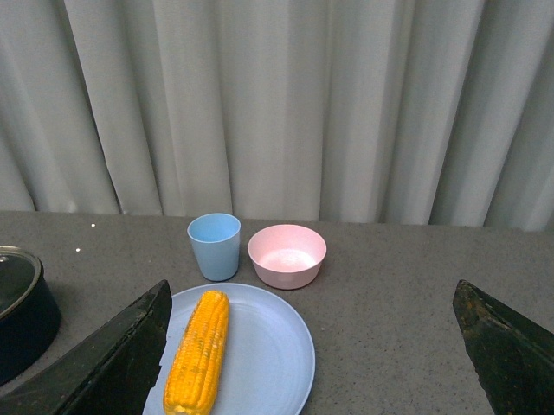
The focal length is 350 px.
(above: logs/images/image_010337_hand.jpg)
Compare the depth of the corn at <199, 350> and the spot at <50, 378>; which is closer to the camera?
the spot at <50, 378>
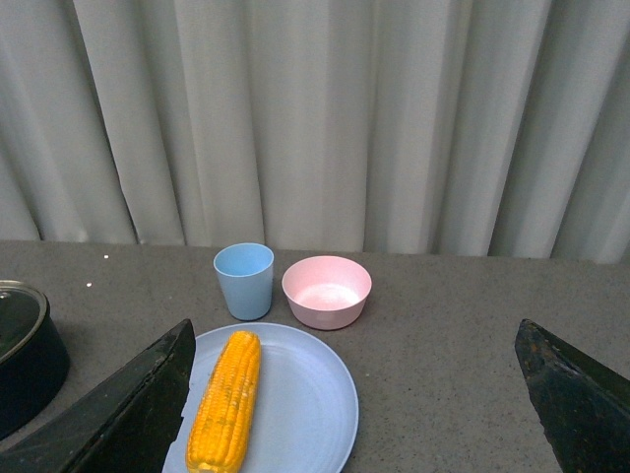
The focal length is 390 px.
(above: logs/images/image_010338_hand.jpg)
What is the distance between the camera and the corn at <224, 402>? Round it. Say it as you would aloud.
fourteen inches
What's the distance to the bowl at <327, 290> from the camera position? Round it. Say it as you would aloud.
twenty-three inches
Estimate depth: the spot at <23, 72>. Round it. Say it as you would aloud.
twenty-one inches
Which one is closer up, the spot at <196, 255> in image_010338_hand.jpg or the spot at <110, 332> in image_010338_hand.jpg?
the spot at <110, 332> in image_010338_hand.jpg
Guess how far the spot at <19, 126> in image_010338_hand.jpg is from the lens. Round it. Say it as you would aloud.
twenty-four inches
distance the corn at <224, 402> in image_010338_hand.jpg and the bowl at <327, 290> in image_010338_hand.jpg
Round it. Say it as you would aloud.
ten inches
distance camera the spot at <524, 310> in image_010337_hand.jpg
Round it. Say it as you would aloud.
nineteen inches
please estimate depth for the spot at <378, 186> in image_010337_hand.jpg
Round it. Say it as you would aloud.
twenty-six inches
